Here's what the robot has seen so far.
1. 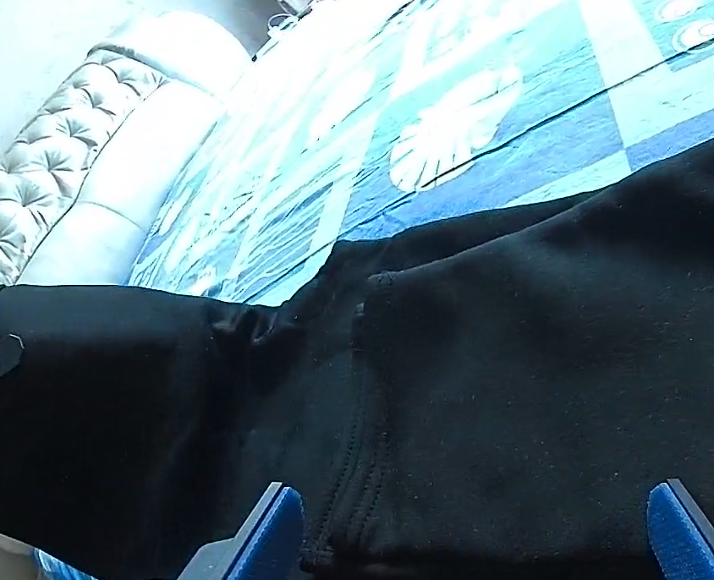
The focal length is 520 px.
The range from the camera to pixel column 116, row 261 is 49.6 inches.
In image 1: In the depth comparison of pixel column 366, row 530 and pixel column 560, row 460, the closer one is pixel column 560, row 460.
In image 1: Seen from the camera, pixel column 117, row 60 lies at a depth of 61.0 inches.
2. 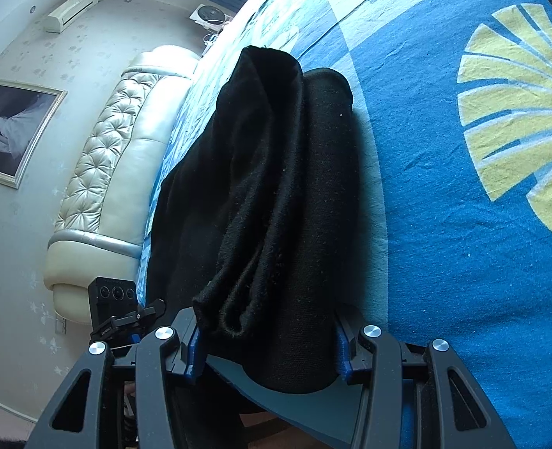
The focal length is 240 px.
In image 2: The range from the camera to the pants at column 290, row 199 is 3.7 inches.
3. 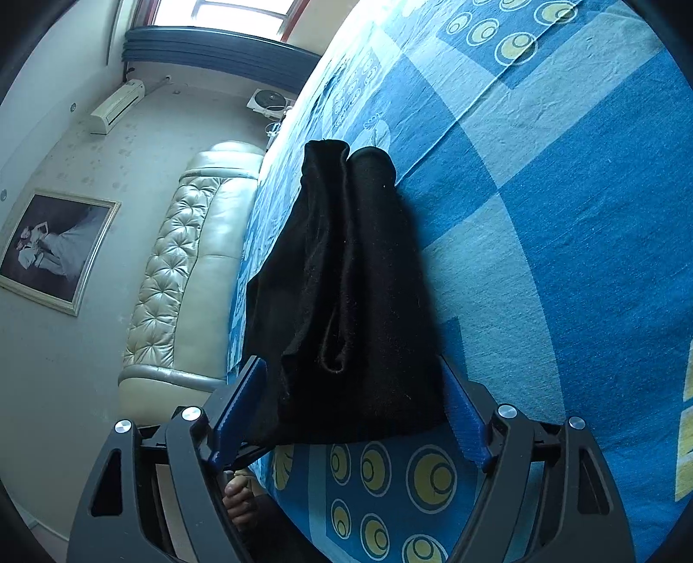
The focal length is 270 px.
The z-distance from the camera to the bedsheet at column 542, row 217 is 3.3 inches.
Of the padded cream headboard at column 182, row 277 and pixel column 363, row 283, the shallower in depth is pixel column 363, row 283.
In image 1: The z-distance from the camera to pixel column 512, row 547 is 5.4 inches.
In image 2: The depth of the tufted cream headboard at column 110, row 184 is 41.5 inches.
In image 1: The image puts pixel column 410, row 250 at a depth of 10.6 inches.
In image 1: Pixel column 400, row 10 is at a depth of 30.4 inches.
